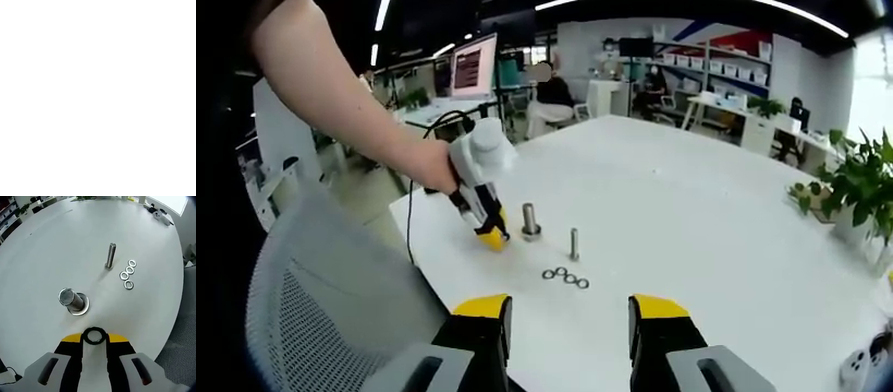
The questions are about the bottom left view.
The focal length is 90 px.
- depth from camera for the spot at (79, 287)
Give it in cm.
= 15.4
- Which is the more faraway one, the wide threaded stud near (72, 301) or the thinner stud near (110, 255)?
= thinner stud
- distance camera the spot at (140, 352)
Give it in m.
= 0.121
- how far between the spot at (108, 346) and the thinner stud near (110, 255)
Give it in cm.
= 12.4
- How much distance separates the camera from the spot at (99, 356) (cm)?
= 12.0
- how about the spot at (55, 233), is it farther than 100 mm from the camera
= yes
